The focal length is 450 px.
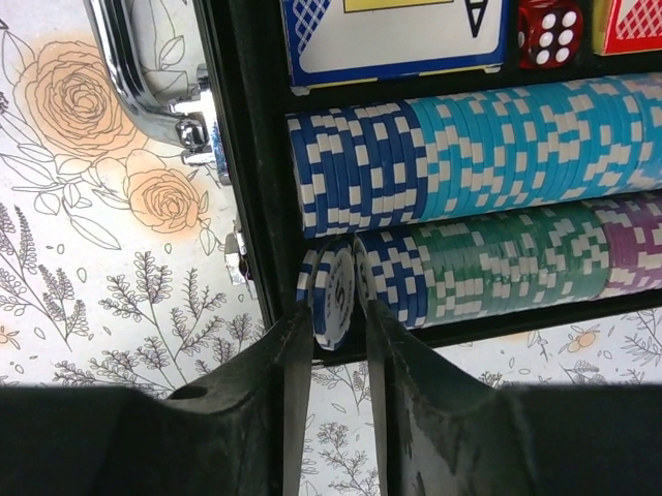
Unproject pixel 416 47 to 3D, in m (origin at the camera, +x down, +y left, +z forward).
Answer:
(-0.059, -0.025, 0.130)

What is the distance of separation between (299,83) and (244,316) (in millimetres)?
111

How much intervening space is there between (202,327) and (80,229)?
0.065 m

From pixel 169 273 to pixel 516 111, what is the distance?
14.4 centimetres

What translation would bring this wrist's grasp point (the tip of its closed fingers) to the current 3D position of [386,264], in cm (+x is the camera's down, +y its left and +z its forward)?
(-1.5, -1.6, 0.0)

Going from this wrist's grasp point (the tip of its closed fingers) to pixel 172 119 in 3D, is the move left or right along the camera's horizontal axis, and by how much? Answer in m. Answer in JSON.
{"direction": "left", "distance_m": 0.049}

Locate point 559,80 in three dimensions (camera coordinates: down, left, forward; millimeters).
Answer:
(-54, -74, 142)

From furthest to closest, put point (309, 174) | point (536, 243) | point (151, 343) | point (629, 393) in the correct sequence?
point (151, 343) > point (536, 243) > point (309, 174) > point (629, 393)

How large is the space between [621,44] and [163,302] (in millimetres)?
193

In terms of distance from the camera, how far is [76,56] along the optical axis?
0.146 m

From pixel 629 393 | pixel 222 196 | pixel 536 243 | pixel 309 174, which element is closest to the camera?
pixel 629 393

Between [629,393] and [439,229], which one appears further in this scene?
[439,229]

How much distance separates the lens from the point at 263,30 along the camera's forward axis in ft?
0.389

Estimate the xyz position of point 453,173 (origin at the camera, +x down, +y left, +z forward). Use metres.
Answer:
(-0.022, -0.036, 0.130)

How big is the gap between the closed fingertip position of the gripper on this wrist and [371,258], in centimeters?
2.0

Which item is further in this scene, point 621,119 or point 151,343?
point 151,343

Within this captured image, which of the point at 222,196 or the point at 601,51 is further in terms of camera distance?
the point at 222,196

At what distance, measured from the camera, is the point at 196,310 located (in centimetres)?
19.9

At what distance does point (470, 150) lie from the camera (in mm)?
129

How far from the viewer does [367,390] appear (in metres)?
0.238

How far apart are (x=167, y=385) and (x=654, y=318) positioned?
26.0 cm

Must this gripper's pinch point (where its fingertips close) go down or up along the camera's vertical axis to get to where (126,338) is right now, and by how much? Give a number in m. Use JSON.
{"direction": "down", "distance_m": 0.020}

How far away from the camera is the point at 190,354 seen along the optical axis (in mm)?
210

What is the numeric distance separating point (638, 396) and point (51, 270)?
200 mm

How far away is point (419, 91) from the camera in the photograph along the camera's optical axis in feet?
0.451

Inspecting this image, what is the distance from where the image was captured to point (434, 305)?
0.152m

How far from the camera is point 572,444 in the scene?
30 mm
